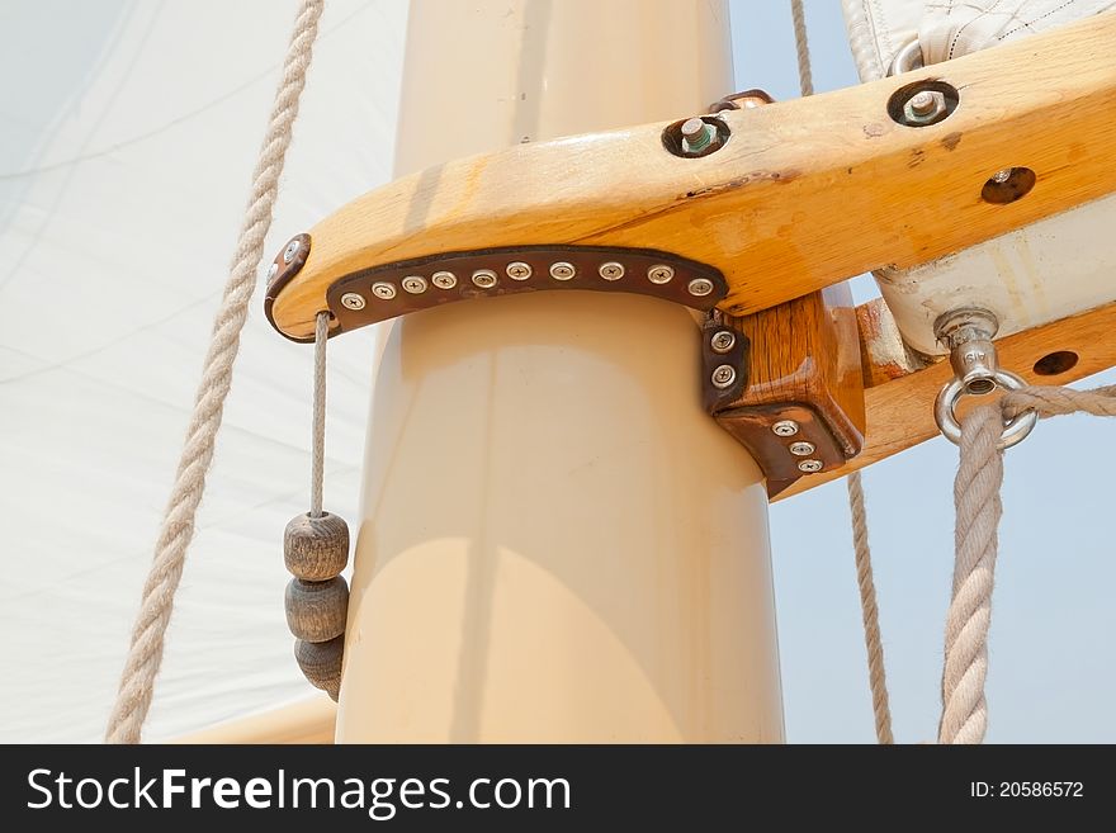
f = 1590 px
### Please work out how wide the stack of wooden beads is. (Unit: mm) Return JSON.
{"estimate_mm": 34}

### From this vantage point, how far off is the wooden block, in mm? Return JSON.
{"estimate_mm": 874}

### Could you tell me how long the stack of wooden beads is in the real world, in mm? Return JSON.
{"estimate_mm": 97}

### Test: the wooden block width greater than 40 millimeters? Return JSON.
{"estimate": true}

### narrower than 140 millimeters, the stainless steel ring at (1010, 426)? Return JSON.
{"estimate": true}

